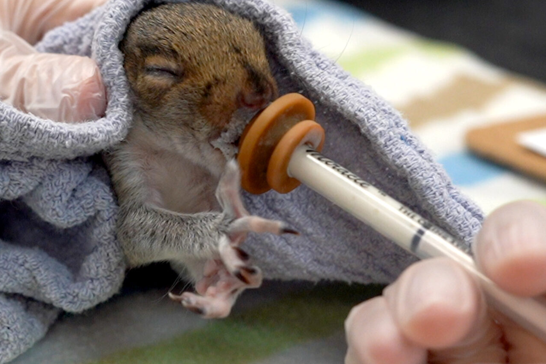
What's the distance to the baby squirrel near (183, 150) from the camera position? 31 cm
